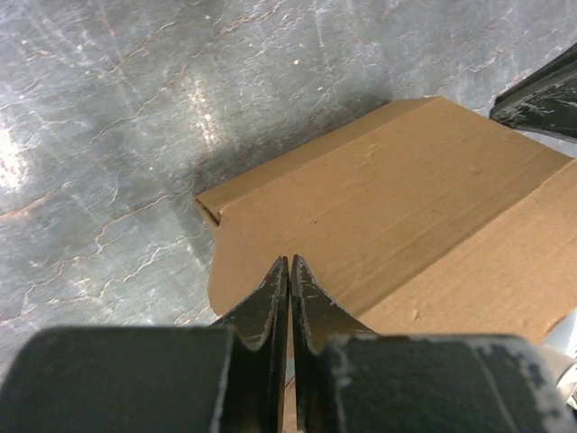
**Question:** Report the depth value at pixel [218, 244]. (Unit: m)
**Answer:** 0.197 m

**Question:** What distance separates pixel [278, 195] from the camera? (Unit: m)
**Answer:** 0.190 m

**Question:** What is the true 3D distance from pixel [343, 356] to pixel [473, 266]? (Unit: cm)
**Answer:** 13.7 cm

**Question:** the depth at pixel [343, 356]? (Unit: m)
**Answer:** 0.037 m

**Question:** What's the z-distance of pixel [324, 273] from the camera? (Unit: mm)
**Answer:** 150 mm

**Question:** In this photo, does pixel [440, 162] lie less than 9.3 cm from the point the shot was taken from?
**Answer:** no

